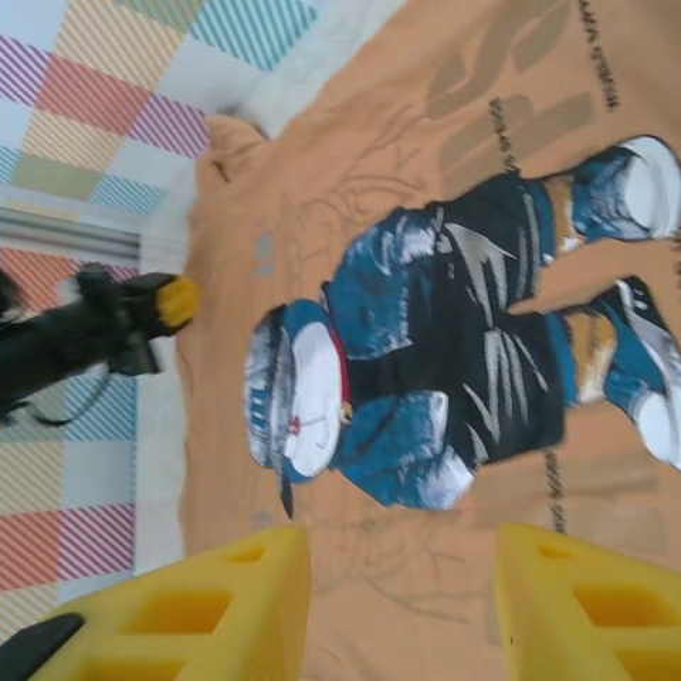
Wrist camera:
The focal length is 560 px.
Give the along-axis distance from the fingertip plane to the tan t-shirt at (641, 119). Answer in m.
Around 0.193 m.
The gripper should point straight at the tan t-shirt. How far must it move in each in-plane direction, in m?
0.108 m to the right, then 0.053 m up.
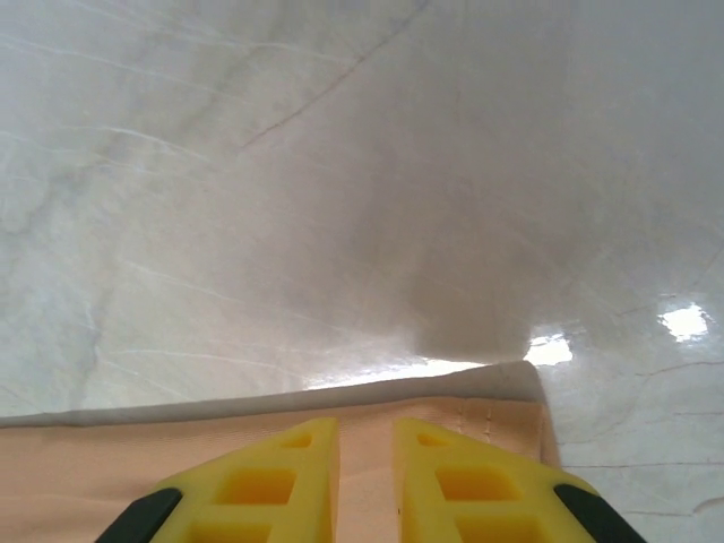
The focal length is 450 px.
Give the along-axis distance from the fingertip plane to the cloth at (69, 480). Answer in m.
Around 0.037 m.
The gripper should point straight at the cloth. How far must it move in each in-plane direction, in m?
0.101 m to the left, then 0.059 m down.
